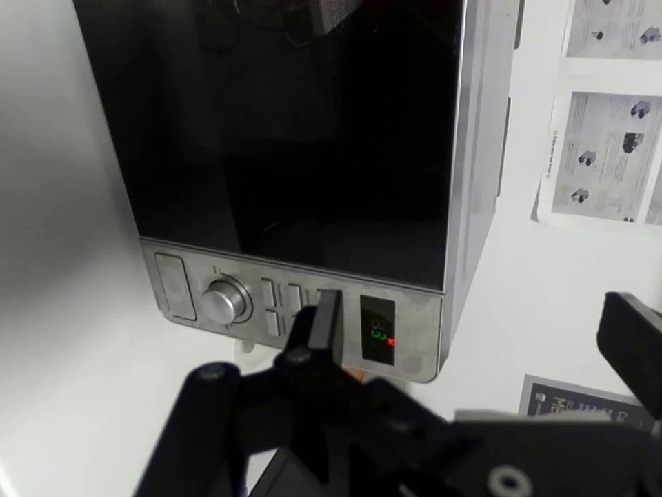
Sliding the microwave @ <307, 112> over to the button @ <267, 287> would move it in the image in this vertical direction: down.
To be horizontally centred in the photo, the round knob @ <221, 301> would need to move right.
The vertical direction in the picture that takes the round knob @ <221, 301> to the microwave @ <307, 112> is up.
